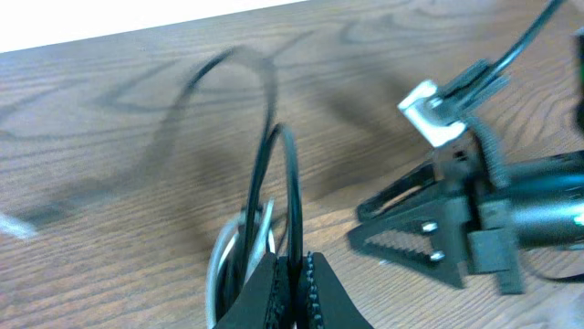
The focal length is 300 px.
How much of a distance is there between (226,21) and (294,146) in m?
0.215

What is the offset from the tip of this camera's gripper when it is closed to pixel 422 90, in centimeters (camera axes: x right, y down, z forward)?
(8.1, -8.0, 8.9)

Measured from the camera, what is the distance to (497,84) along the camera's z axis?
6.45 inches

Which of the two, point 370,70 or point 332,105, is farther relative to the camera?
point 370,70

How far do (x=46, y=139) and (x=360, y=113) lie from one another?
36.4 cm

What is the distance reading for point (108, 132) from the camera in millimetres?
323

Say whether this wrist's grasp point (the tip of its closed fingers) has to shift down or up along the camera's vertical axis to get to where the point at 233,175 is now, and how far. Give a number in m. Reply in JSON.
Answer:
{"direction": "up", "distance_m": 0.022}

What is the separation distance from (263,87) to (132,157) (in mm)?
176

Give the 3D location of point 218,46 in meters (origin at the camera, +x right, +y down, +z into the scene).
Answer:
(-0.102, -0.160, 0.398)

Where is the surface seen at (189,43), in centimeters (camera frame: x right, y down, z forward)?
(-13.9, -16.1, 39.1)

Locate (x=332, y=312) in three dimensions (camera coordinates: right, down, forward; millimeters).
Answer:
(8, 30, 61)

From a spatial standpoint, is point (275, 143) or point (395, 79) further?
point (395, 79)

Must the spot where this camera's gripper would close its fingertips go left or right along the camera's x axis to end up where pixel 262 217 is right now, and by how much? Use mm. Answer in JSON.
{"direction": "left", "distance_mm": 33}

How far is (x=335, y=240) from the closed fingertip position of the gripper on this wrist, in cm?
23.8

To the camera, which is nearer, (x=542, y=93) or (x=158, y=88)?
(x=158, y=88)

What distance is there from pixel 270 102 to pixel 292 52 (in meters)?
0.093

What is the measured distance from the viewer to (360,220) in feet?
0.842

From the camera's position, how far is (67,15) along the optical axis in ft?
1.101

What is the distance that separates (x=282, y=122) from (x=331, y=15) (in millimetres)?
216

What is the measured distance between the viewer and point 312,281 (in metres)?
0.077

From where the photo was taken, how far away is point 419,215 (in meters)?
0.181

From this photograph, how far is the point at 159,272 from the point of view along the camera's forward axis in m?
0.280

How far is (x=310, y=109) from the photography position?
1.266 feet

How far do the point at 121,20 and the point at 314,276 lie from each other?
0.421 meters

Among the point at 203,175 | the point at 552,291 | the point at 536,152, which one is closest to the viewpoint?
the point at 203,175

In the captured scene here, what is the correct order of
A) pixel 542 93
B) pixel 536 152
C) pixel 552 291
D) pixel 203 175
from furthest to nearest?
1. pixel 542 93
2. pixel 536 152
3. pixel 552 291
4. pixel 203 175

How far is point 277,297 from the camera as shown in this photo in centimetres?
7.4
